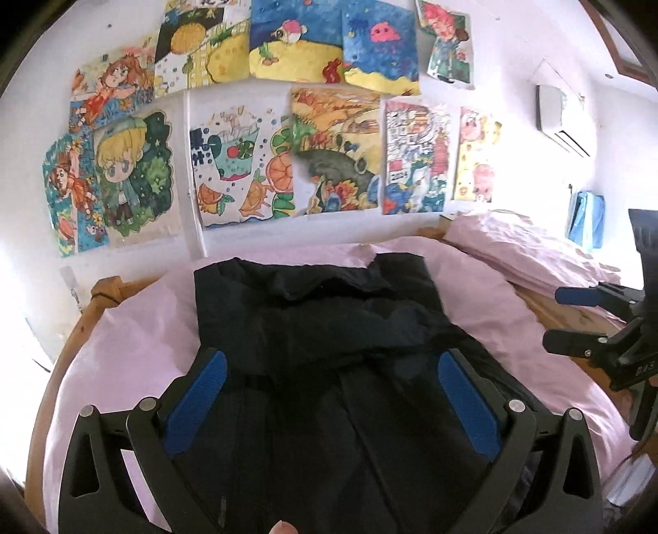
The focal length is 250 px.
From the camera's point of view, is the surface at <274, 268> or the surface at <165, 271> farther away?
The surface at <165, 271>
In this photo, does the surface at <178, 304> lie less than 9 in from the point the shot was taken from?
Nope
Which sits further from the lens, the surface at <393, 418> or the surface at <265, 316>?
The surface at <265, 316>
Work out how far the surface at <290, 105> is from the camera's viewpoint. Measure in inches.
21.1 in
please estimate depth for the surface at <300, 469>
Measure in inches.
8.5 in
